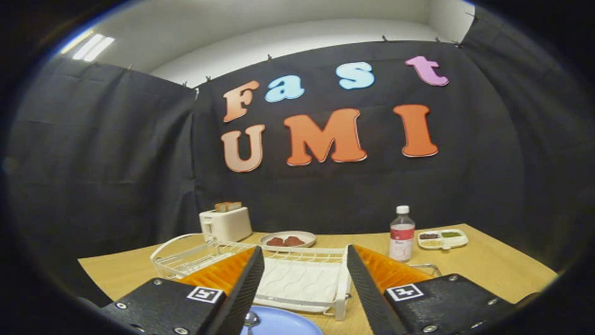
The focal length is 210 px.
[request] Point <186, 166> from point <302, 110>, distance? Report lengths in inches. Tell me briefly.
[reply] approx 29.0 in
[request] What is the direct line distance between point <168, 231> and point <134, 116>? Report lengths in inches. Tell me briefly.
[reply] About 29.2 in apart.
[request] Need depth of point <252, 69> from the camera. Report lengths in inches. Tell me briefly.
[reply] 40.9 in from the camera.
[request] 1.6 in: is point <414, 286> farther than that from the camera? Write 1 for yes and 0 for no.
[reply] 1
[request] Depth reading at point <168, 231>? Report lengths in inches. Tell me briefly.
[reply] Around 36.5 in.
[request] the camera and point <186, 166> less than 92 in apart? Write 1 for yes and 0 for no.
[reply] 1
